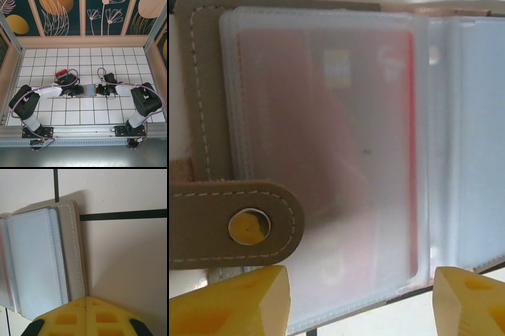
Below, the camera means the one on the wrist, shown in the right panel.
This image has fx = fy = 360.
Measure the straight-line distance from the red card at (326, 159) to the card holder at (204, 94). I need it in millimeters.

roughly 38mm

Could you estimate how far the card holder at (204, 94) is from the camera (millimeters)?

The card holder at (204, 94) sits about 92mm away.

I need to know: is the metal snap at (250, 227) over 100mm from the camera?

no

I want to know how far the metal snap at (250, 227) is from point (369, 5). I need it in millimeters.

Roughly 75mm.

